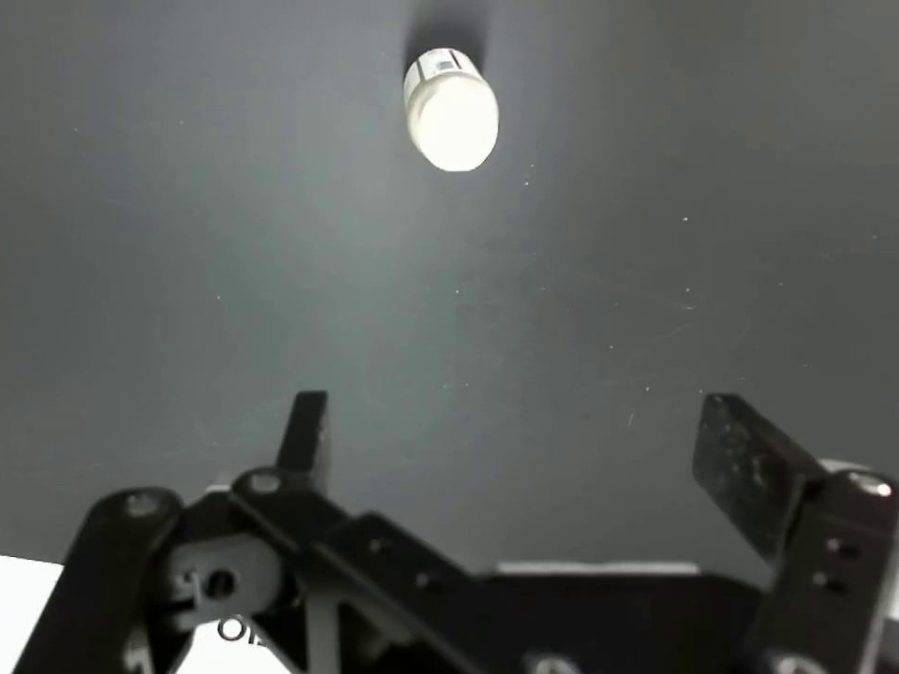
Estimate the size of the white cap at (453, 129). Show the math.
Actual size ≈ 4.9 cm
Endpoints: (453, 72), (453, 170)
Size in the image = 170 − 72 = 98 px
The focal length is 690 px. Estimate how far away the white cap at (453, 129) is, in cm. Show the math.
Depth = focal length × actual size ÷ size in the image = 690 × 4.9 ÷ 98 = 34.5 cm
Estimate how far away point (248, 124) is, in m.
0.456
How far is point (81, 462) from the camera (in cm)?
61.4
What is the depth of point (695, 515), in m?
0.660
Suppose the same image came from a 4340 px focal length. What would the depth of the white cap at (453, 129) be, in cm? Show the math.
Depth = focal length × actual size ÷ size in the image = 4340 × 4.9 ÷ 98 = 217.0 cm
